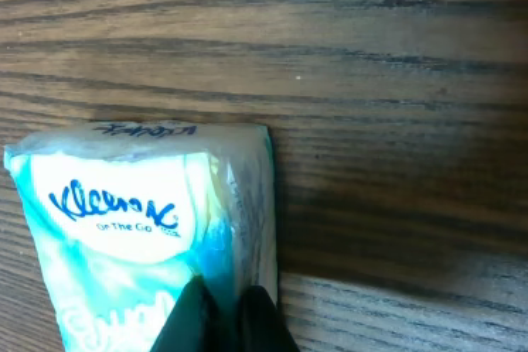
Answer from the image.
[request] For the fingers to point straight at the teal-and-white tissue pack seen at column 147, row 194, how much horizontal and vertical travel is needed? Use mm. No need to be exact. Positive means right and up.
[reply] [-17, +26]
